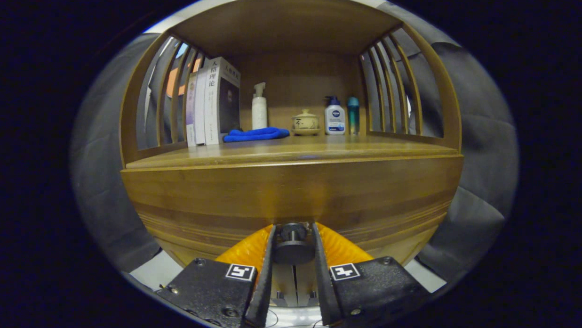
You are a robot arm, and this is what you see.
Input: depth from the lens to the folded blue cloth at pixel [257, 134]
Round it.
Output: about 0.33 m
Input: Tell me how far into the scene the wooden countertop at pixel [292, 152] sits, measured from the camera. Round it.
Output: about 0.13 m
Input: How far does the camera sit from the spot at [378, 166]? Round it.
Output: about 0.12 m
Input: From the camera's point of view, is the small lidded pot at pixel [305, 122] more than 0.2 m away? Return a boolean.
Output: true
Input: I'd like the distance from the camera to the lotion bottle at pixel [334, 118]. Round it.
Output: about 0.42 m
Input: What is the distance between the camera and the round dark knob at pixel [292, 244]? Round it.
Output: about 0.09 m
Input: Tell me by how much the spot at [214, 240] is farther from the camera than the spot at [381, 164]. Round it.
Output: about 0.02 m
